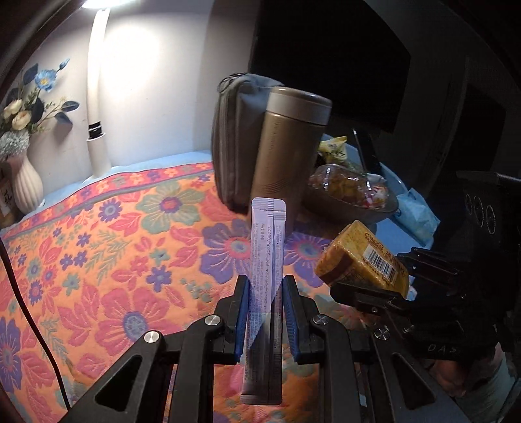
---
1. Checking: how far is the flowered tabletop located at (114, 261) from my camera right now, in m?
I'd estimate 0.194 m.
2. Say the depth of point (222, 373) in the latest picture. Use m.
0.127 m or so.
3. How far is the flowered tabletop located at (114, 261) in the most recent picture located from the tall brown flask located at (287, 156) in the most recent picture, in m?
roughly 0.239 m
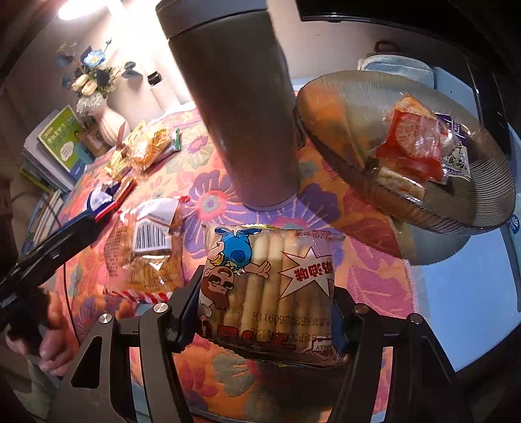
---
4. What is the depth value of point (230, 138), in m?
0.131 m.
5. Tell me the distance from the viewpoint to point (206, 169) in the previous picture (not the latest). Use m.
Approximately 0.392 m.
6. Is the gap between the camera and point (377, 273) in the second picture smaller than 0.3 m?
Yes.
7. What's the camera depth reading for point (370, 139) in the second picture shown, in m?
Roughly 0.218 m.
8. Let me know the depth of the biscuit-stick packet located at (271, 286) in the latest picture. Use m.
I'd estimate 0.089 m.
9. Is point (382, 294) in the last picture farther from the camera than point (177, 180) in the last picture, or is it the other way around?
Point (177, 180) in the last picture.
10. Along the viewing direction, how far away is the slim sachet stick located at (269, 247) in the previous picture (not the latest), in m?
The camera is 0.112 m from the slim sachet stick located at (269, 247) in the previous picture (not the latest).
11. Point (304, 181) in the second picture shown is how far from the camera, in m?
Looks like 0.201 m.
